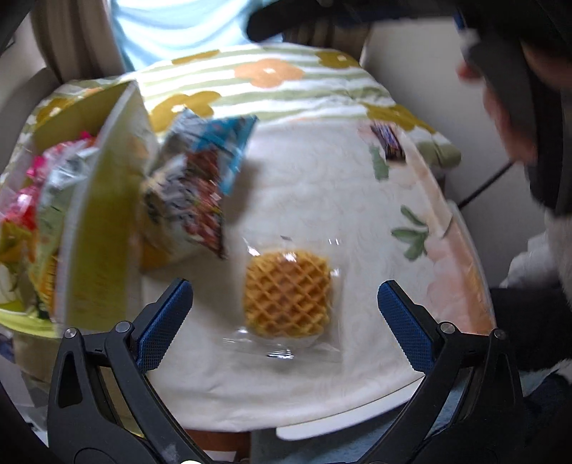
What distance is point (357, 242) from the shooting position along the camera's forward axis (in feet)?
0.787

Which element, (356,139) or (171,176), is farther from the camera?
(356,139)

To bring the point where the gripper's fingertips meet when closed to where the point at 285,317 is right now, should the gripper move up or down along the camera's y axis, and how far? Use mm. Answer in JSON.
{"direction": "down", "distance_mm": 50}

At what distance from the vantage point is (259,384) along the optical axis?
0.535 ft

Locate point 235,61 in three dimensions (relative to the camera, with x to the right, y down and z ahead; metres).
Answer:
(-0.218, -0.722, 0.797)

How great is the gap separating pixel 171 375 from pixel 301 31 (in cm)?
149.9

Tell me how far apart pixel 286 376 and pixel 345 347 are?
0.063 m

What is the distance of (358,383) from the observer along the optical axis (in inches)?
6.41

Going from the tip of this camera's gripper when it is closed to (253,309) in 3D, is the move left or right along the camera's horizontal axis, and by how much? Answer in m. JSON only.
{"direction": "left", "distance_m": 0.027}

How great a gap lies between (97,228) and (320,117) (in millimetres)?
564

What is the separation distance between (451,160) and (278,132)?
527mm

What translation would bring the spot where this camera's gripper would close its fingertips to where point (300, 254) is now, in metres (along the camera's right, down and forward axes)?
(0.016, -0.002, 0.078)

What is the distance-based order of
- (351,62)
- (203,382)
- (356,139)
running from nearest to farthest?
(203,382) < (356,139) < (351,62)

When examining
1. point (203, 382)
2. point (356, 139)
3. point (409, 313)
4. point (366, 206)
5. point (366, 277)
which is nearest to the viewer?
point (409, 313)

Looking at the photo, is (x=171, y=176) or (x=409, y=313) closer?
(x=409, y=313)

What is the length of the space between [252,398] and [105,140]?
0.270 metres

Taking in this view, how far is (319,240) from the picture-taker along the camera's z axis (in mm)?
239

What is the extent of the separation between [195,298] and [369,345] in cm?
18.2

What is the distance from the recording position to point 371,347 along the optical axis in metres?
0.182

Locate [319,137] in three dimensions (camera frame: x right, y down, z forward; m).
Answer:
(0.054, -0.126, 0.319)

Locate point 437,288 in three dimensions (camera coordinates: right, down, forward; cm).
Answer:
(18.9, 8.5, 21.4)

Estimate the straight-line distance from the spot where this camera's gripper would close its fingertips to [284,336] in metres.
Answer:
0.088

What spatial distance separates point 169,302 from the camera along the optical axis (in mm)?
83

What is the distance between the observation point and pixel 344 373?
16.9 cm

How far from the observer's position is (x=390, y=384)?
0.517 feet

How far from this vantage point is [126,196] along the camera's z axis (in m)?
0.178
